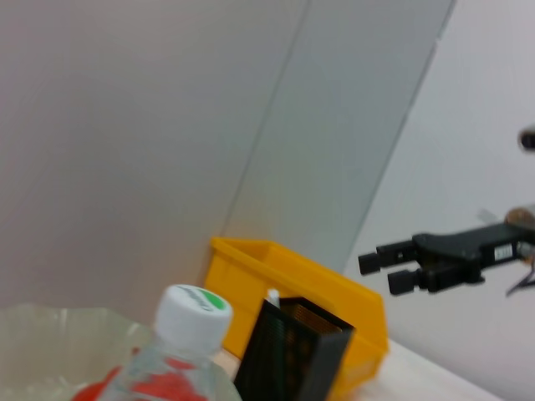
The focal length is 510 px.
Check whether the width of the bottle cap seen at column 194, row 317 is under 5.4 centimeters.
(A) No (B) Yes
B
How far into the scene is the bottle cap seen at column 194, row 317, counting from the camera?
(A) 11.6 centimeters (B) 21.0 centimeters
B
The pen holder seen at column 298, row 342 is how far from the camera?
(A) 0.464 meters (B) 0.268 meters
A
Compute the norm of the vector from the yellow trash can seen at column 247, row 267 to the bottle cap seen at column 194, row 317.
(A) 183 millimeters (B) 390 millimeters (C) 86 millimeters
B
